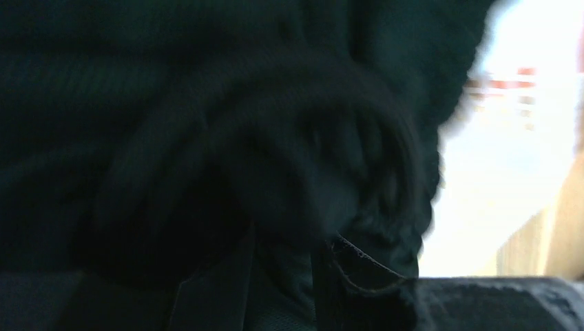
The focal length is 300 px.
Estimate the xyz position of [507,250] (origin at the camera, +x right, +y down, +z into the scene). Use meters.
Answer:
(0.301, 0.117, 0.416)

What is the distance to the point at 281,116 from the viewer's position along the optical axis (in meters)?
0.089

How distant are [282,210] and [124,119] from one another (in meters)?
0.054

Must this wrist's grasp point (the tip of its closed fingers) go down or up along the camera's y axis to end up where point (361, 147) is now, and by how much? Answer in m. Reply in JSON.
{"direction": "up", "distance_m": 0.032}

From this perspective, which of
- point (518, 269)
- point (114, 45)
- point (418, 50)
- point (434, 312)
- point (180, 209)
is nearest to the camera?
point (434, 312)

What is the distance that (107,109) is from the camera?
7.5cm

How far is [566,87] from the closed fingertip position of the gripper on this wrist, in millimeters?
169

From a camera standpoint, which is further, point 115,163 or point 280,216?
point 280,216

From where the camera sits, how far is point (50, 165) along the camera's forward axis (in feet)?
0.246

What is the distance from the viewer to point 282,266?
4.49 inches

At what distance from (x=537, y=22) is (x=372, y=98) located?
11.1 cm

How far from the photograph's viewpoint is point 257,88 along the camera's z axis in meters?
0.086

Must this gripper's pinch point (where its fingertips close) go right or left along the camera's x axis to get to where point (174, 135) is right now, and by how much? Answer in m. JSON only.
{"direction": "left", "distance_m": 0.026}

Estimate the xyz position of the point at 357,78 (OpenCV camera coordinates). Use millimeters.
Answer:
(20, -30, 98)

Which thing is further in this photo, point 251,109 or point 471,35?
point 471,35

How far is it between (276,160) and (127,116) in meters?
0.043

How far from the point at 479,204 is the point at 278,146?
0.573 feet

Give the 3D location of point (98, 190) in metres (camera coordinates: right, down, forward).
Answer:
(-0.054, 0.006, 0.081)

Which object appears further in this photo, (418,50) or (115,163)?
(418,50)

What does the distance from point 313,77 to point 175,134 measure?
0.044m

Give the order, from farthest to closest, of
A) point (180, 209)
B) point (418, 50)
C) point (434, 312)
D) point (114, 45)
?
point (418, 50)
point (180, 209)
point (114, 45)
point (434, 312)

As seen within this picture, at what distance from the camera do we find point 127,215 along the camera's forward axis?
0.084 m

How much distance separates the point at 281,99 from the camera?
0.088 metres

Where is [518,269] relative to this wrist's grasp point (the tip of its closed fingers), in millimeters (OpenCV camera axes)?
(324, 120, 269)

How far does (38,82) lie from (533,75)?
0.214 meters

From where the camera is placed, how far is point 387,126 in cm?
10.6

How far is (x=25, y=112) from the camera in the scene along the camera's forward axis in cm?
6.8
